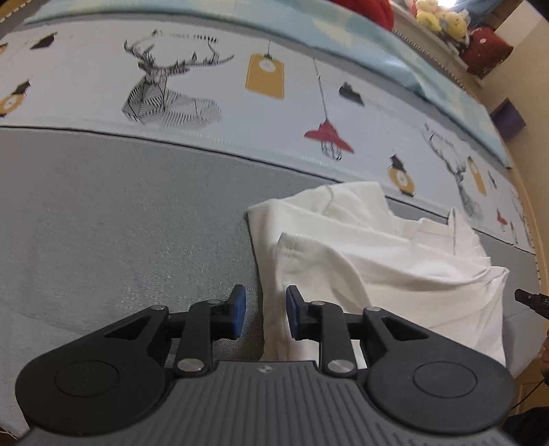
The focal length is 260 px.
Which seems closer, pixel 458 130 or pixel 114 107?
pixel 114 107

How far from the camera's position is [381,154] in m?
0.374

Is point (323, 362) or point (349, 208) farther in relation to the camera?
point (349, 208)

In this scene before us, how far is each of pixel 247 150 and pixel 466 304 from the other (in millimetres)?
364

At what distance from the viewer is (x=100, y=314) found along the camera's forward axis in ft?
0.553

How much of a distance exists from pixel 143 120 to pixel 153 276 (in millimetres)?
179

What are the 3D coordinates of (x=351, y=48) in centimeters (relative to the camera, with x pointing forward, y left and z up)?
(49.0, -20.4, 44.5)

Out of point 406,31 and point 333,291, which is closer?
point 333,291

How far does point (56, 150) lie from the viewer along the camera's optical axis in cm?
20.1

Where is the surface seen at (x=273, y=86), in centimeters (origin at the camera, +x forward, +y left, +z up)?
(34.6, -0.8, 21.5)

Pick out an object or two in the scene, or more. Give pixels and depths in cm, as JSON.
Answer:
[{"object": "small white garment", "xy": [384, 260], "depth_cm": 22.6}]

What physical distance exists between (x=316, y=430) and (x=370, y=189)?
0.896 ft

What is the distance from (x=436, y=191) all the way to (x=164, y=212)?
0.448m

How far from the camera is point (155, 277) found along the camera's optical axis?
0.199m

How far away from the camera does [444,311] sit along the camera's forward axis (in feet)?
0.837

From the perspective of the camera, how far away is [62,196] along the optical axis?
0.190 m

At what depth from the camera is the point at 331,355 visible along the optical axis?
64 millimetres

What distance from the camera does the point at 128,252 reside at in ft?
0.649
